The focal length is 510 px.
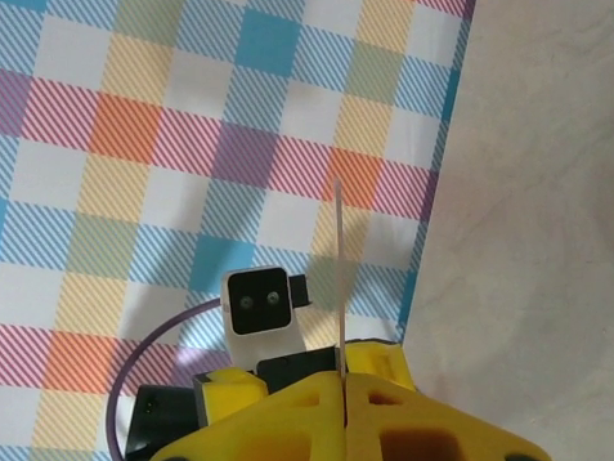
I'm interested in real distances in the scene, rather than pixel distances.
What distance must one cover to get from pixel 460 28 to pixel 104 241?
25.99 inches

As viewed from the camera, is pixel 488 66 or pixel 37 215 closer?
pixel 488 66

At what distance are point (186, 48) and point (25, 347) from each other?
48.8 cm

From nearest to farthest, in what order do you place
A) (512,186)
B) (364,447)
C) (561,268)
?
(364,447) → (561,268) → (512,186)

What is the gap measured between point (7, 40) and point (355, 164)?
20.58 inches

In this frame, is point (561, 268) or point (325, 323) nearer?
point (561, 268)

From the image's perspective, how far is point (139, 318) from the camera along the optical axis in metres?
0.77

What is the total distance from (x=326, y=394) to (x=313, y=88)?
74.6 cm

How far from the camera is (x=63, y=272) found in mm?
745

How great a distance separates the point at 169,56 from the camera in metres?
0.74

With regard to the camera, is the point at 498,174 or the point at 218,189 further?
the point at 218,189

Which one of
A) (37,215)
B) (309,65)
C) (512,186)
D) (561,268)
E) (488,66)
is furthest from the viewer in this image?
(309,65)

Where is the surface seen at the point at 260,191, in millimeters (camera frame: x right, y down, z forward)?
(-71, -61, 788)

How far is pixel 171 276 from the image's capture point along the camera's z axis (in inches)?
30.56

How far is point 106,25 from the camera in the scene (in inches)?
28.36

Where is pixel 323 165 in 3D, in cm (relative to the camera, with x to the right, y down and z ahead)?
(2.7, -10.4, 80.4)

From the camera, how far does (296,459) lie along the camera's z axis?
0.07 m

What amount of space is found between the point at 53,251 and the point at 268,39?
44.2 centimetres

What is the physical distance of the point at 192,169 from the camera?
76.5 cm

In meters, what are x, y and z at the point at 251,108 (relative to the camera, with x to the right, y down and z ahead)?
(-0.084, -0.186, 0.773)

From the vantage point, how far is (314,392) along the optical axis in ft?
0.29

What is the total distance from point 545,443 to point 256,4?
68.5 centimetres

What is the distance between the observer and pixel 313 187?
2.639ft
